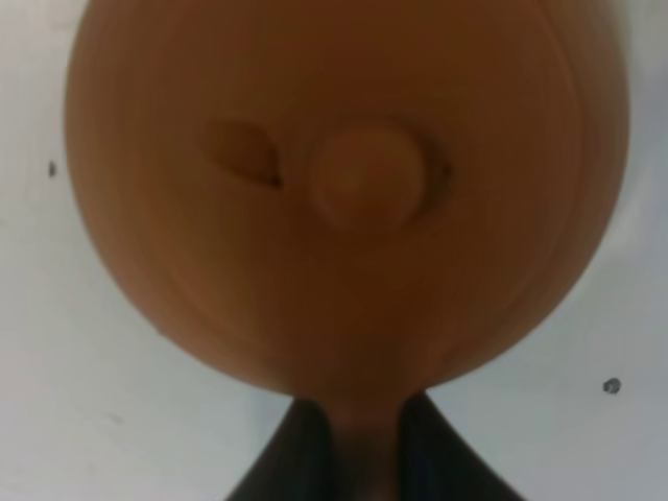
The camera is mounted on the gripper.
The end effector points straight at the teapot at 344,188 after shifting 0.2 cm to the left and 3.5 cm up.
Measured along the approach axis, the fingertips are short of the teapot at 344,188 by 3.2 cm.
